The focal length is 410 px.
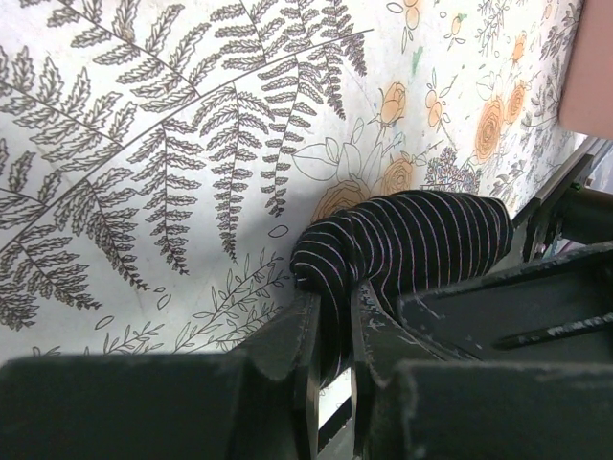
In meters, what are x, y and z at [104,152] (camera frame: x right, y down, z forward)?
(-0.048, -0.018, 0.103)

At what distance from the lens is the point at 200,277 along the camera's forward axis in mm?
134

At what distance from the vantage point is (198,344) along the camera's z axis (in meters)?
0.14

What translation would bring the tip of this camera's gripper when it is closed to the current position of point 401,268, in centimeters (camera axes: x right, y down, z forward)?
(2.5, -0.6, 0.0)

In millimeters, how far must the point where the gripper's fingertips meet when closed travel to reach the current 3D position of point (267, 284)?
26

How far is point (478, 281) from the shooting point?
0.14m

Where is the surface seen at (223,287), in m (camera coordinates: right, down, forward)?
(-0.028, 0.020, 0.142)

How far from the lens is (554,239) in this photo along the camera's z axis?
447mm

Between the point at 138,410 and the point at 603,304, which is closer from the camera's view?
the point at 138,410

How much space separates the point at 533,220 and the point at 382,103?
0.30m

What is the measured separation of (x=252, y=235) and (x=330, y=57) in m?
0.07

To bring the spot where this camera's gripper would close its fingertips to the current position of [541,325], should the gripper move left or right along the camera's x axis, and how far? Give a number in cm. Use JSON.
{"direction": "right", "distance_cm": 6.8}

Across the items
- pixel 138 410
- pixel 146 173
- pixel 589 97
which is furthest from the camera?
pixel 589 97

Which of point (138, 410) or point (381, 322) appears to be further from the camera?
point (381, 322)

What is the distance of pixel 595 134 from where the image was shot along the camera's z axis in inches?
13.47

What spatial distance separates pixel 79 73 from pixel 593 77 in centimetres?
38.4

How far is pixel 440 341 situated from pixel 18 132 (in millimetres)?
127

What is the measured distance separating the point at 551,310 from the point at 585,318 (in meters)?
0.01

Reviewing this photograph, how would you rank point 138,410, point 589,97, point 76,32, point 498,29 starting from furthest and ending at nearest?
point 589,97
point 498,29
point 76,32
point 138,410

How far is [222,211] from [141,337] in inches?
1.75

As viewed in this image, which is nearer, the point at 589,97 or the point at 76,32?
the point at 76,32

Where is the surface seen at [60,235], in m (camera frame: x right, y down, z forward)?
(-0.058, 0.001, 0.101)

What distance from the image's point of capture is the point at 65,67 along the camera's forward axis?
0.301 feet

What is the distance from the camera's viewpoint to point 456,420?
3.0 cm

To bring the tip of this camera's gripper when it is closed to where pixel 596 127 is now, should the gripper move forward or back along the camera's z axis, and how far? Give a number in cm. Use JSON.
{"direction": "forward", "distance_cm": 18.8}

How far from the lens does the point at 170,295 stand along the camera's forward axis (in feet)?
0.42

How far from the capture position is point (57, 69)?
0.09 meters
